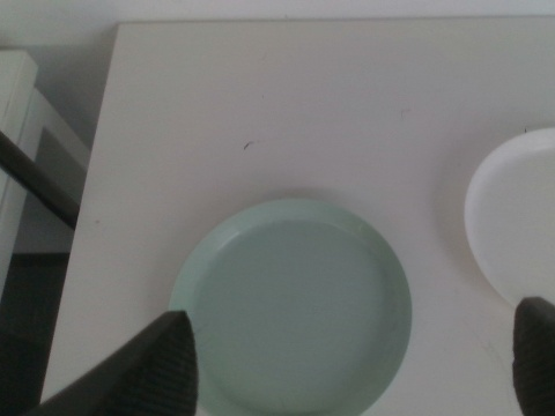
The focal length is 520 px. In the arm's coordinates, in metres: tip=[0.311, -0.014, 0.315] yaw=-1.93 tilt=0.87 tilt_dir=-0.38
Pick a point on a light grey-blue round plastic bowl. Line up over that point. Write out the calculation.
Light grey-blue round plastic bowl: pixel (291, 289)
Going straight down, the gripper lands: below the image
Gap right in the image ≈ -0.044 m
Gap up in the image ≈ 0.113 m
Image right, in the arm's axes = (cos(yaw), sin(yaw)) = (cos(-1.93), sin(-1.93)) = (-0.352, -0.936)
Image up, in the arm's axes = (-sin(yaw), cos(yaw)) = (0.936, -0.352)
Move = gap right · image right + gap up · image up = -0.044 · (-0.352, -0.936) + 0.113 · (0.936, -0.352) = (0.121, 0.001) m
New position = tip + move = (0.311, -0.014) + (0.121, 0.001) = (0.432, -0.013) m
Length of the move = √(0.121² + 0.001²) = 0.121 m
Lined up before moving (within 0.02 m)? 0.121 ≥ 0.02, so no
